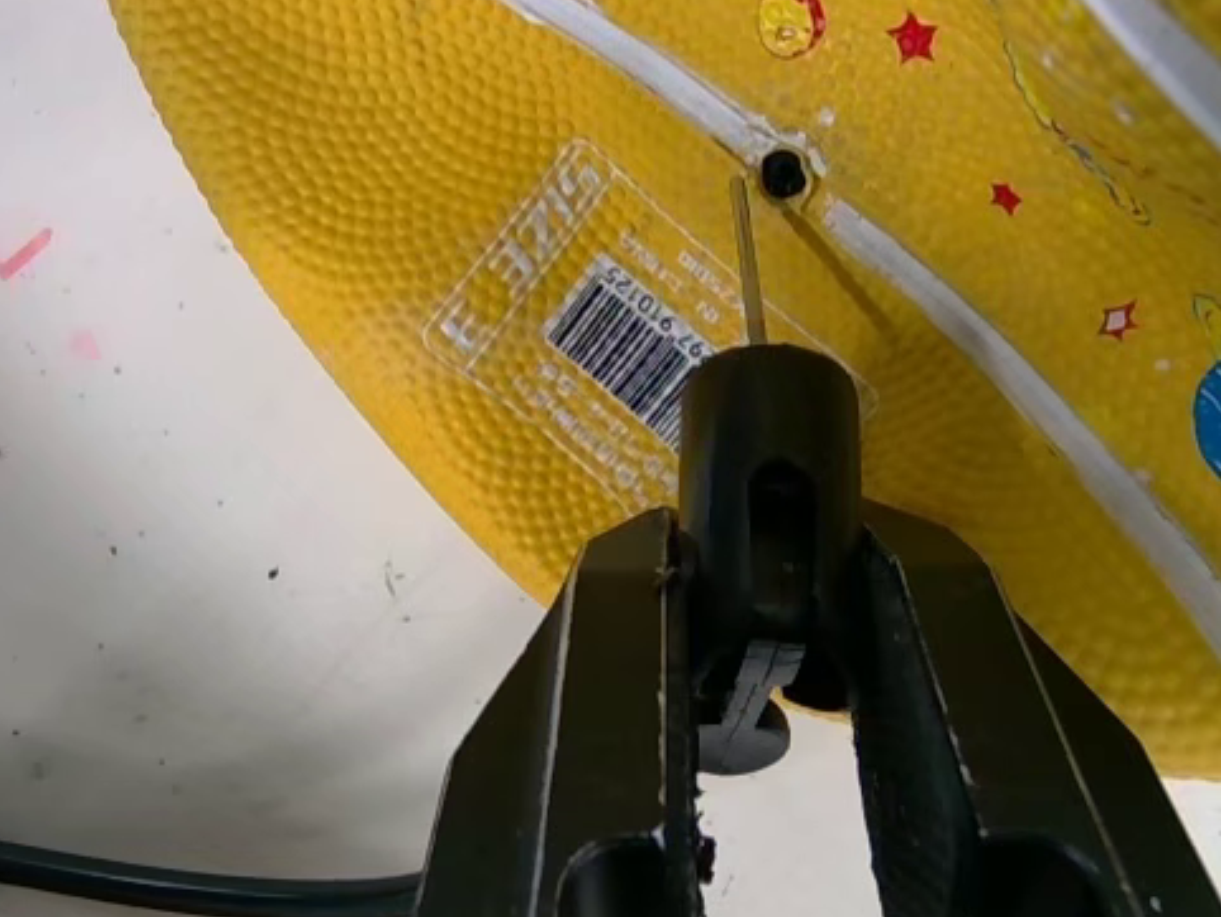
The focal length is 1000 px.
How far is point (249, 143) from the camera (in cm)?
12.0
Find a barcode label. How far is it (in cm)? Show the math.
Position in the image: (616, 330)
Edge pixels: (605, 388), (673, 309)
Size in pixels = √((673 − 605)² + (388 − 309)²) = 104 px
Physical size ≈ 1.3 cm
Depth = focal length × physical size / size in pixels = 1000 × 1.3 / 104 = 12.5 cm
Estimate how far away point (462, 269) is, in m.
0.12
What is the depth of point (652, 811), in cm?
6.1
